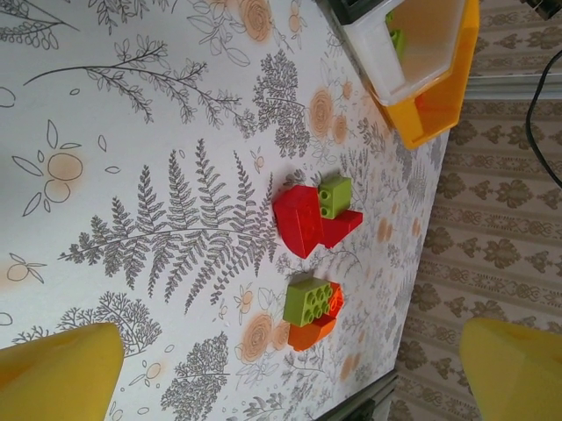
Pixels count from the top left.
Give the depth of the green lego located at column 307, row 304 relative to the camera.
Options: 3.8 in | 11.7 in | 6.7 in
11.7 in
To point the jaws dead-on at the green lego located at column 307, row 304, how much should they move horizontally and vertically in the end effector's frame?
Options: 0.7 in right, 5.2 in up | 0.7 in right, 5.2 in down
0.7 in right, 5.2 in down
